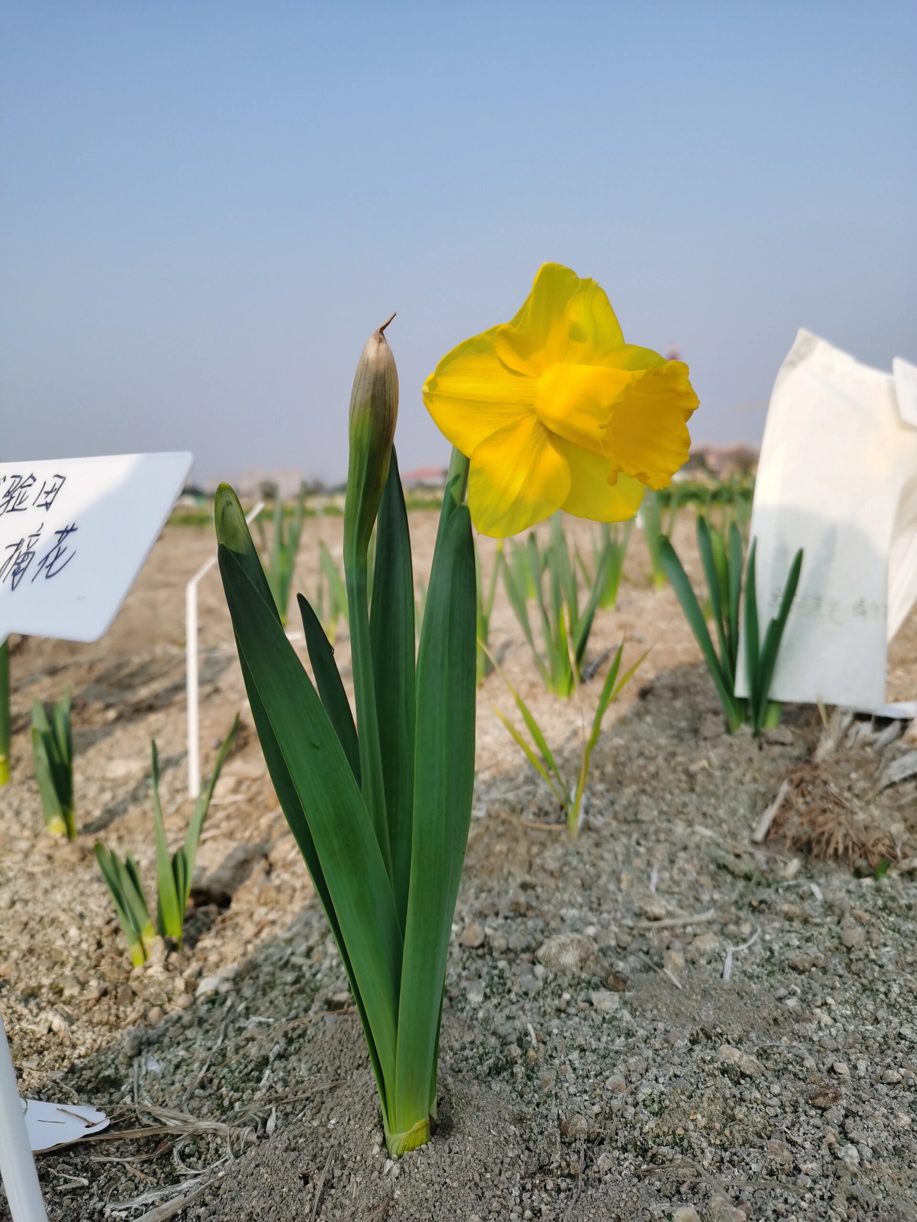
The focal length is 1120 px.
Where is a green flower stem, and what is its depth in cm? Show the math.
Position in the image: (366, 699)
Edge pixels: (351, 548), (390, 875)
Span in the image = √((390 − 351)² + (875 − 548)²) = 329 px
True span ≈ 11.0 cm
Depth = focal length × true span ÷ span in the image = 1120 × 11.0 ÷ 329 = 37.4 cm
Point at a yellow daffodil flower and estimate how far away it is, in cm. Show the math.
Position in the image: (560, 409)
Edge pixels: (423, 400), (687, 417)
Span in the image = √((687 − 423)² + (417 − 400)²) = 265 px
True span ≈ 8.3 cm
Depth = focal length × true span ÷ span in the image = 1120 × 8.3 ÷ 265 = 35.1 cm
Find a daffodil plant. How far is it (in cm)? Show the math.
Position in the image: (423, 704)
Edge pixels: (387, 1144), (551, 264)
Span in the image = √((551 − 387)² + (1144 − 264)²) = 895 px
True span ≈ 28.7 cm
Depth = focal length × true span ÷ span in the image = 1120 × 28.7 ÷ 895 = 35.9 cm
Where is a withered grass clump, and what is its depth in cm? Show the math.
Position in the image: (835, 816)
Edge pixels: (786, 792), (901, 852)
Span in the image = √((901 − 786)² + (852 − 792)²) = 130 px
True span ≈ 7.4 cm
Depth = focal length × true span ÷ span in the image = 1120 × 7.4 ÷ 130 = 63.8 cm
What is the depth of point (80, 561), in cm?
34.8
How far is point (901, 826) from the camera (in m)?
0.641
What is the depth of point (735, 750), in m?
0.753
